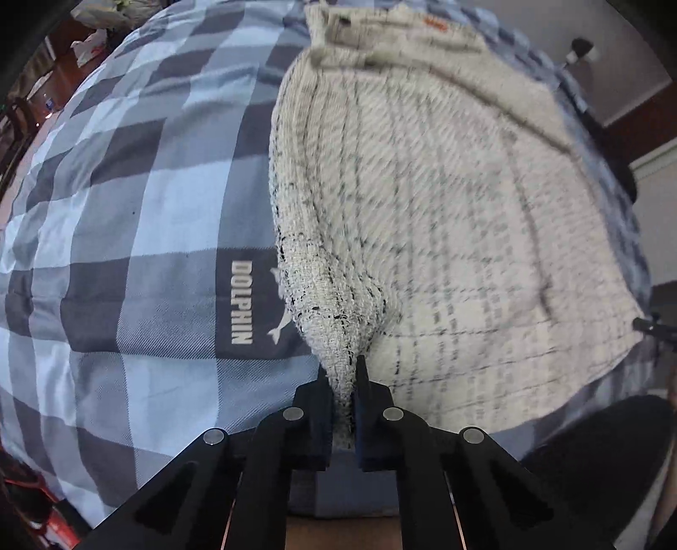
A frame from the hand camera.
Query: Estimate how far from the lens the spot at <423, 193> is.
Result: I'd say 190 mm.
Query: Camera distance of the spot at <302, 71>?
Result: Maybe 170 mm.
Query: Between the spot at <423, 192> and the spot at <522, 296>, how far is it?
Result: About 128 mm apart.
